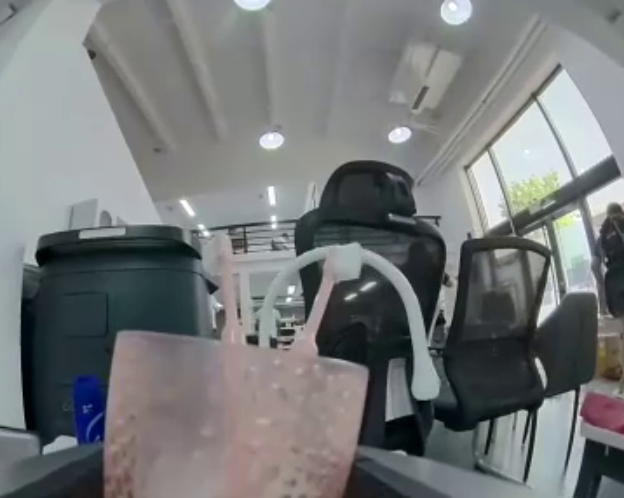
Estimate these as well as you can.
Does the spot at pixel column 210, row 127 appear closer to the camera than the spot at pixel column 307, row 300 in this picture? (yes/no)
no
Measure the straight-line distance from the spot at pixel column 307, row 300 to the spot at pixel column 30, row 110. No need to be exact.
2321 mm
The cup at pixel column 230, row 474 to the spot at pixel column 370, row 232, how far? No need to be exact.
690 mm
Distance from camera to the spot at pixel column 157, row 408: does it exceed 92 mm? (yes/no)
no
Is it the case that the spot at pixel column 370, row 232 is closer to the camera than the cup at pixel column 230, row 474? (yes/no)
no
Which is the more distant of the spot at pixel column 182, row 269 and the spot at pixel column 30, row 110?
the spot at pixel column 30, row 110
